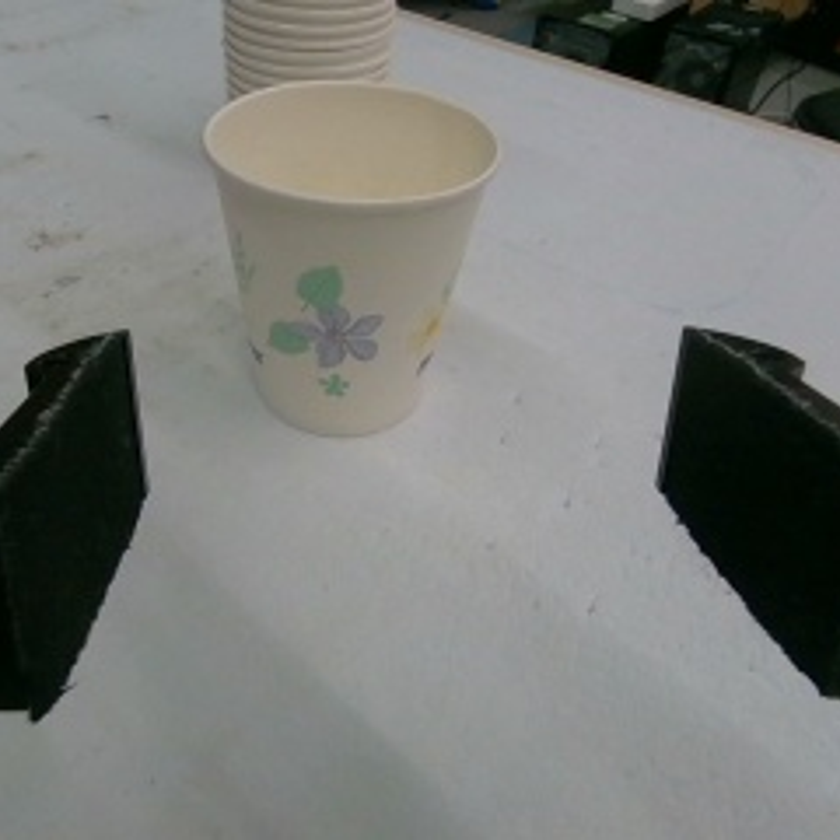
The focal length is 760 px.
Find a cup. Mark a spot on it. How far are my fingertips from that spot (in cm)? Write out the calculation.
Where the fingertips would meet: pixel (402, 463), depth: about 11.2 cm
Cup: pixel (355, 162), depth: about 22.6 cm
Forward = object depth - fingertip depth = 22.6 - 11.2 = 11.4 cm
Right of the fingertips: about -0.5 cm
Down from the fingertips: about -8.3 cm
Distance = sqrt(forward^2 + right^2 + down^2) = sqrt(11.4^2 + (-0.5)^2 + (-8.3)^2) = 14.1 cm
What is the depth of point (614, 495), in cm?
21.3
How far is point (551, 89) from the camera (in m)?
0.434
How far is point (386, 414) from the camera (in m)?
0.223
